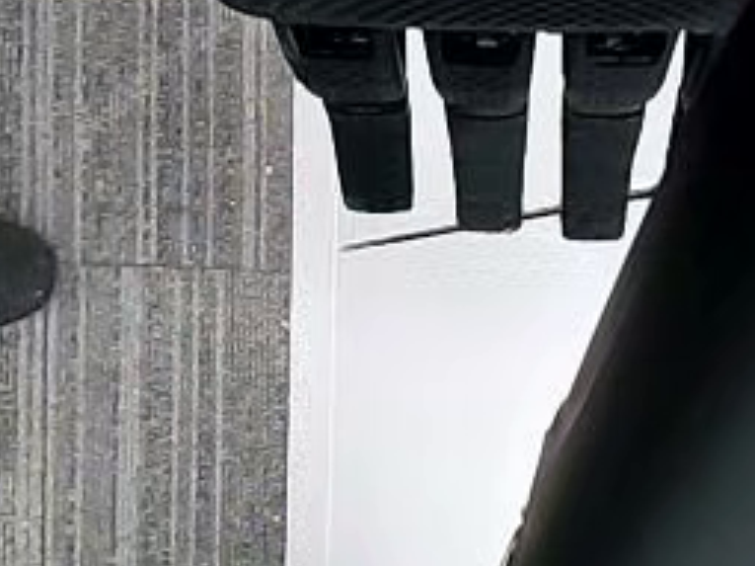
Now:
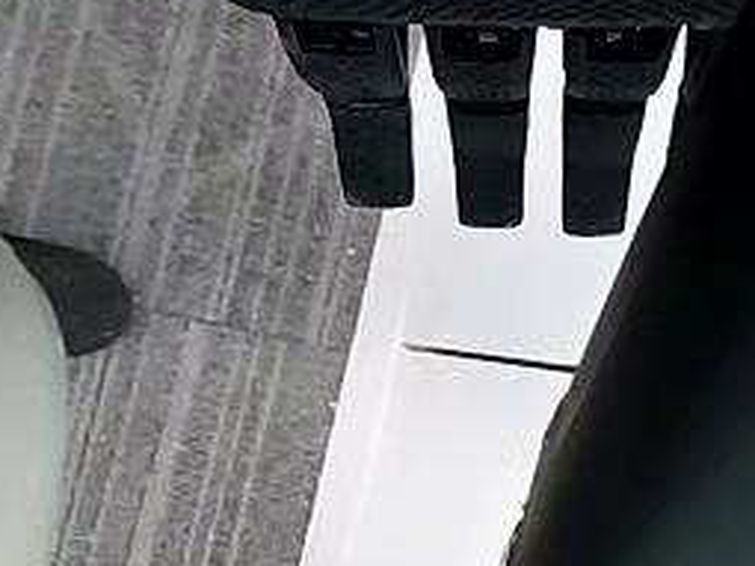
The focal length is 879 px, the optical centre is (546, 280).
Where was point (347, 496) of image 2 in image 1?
[319, 405]
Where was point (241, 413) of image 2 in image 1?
[194, 348]
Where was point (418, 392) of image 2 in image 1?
[366, 286]
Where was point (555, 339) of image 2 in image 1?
hidden
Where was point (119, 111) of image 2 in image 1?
out of view
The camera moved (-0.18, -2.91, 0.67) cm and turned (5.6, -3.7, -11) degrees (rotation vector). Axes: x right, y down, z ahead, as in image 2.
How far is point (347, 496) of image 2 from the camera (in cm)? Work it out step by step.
Match in image 1: (319, 405)
Lens distortion: small
Corrected for the turn = (319, 405) rotated by (-5.6, 3.7, 11) degrees = (347, 450)
Shift in y = 450 - 496 = -46 px
Pixels from centre = 450 - 280 = 170 px
Depth = (focal length * move down - pixels from centre * move ahead) / shift = (879 * (-2.91) - 170 * 0.67) / (-46) = (-2557.89 - 113.9) / (-46) = -2671.79 / (-46) = 58.1 cm
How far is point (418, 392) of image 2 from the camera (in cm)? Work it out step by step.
Match in image 1: (366, 286)
Lens distortion: small
Corrected for the turn = (366, 286) rotated by (-5.6, 3.7, 11) degrees = (418, 342)
Shift in y = 342 - 392 = -50 px
Pixels from centre = 342 - 280 = 62 px
Depth = (focal length * move down - pixels from centre * move ahead) / shift = (879 * (-2.91) - 62 * 0.67) / (-50) = (-2557.89 - 41.54) / (-50) = -2599.43 / (-50) = 52.0 cm
